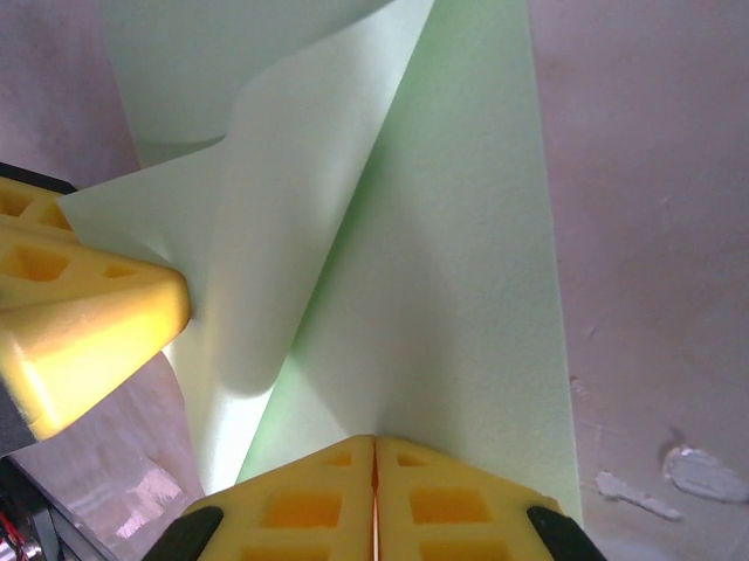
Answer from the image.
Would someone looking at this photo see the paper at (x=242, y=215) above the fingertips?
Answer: Yes.
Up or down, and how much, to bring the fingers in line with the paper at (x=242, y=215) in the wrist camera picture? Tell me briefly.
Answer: Looks like 45 mm up.
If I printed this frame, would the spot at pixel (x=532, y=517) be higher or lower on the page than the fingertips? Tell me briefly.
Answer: The spot at pixel (x=532, y=517) is lower in the frame.
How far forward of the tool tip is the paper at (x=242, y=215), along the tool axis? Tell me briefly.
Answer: 19 mm from the fingertips.
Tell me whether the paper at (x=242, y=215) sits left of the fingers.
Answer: yes
